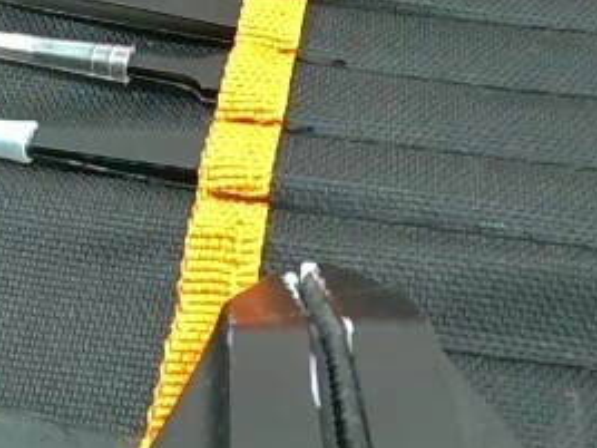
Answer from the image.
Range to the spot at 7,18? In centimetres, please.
Somewhere near 13.2 cm.
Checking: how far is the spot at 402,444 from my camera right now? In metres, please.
Approximately 0.064 m.
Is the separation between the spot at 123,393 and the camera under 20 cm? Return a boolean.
True
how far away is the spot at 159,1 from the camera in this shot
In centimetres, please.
Estimated at 12.8 cm.
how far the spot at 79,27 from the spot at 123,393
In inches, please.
They're about 2.4 in apart.
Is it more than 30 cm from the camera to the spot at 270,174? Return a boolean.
False
